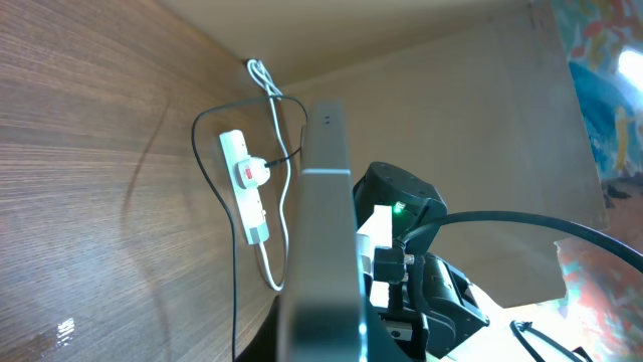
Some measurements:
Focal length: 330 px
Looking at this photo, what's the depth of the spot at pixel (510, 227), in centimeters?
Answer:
88.4
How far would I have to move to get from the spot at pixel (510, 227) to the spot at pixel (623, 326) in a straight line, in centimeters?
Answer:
207.0
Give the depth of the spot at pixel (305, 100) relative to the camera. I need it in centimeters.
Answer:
97.4
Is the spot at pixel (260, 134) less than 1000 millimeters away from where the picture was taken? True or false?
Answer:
true
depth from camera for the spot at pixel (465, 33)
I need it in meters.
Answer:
0.872
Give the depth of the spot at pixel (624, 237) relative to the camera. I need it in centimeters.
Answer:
210.6
